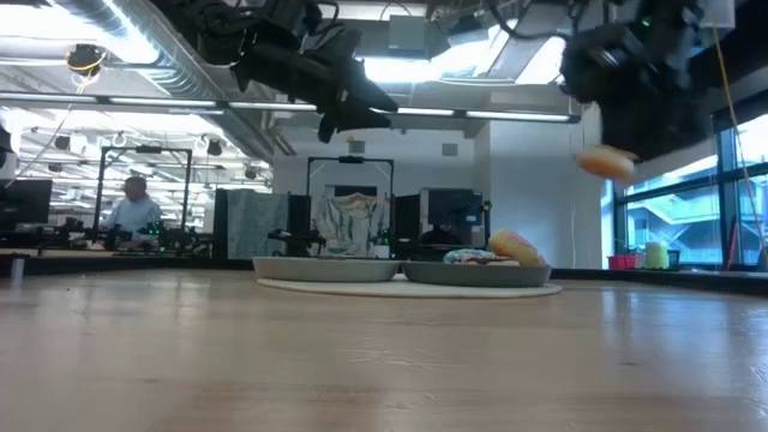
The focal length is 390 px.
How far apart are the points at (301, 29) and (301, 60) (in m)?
0.057
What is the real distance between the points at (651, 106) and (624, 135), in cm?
3.0
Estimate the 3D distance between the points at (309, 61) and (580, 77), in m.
0.328
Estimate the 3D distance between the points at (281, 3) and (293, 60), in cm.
8.5
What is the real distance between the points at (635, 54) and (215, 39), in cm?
44.6
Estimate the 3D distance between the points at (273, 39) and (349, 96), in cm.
14.5
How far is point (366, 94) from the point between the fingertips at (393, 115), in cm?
5.4
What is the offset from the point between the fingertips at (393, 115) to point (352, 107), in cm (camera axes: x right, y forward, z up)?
-5.9, 1.5, 1.6
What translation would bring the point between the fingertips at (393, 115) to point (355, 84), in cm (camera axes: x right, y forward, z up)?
-5.0, -3.5, 3.2
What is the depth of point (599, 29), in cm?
32.4
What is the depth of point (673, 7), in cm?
35.1
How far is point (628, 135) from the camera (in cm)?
35.6
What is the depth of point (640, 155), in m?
0.373
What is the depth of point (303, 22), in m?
0.535
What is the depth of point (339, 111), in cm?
56.4
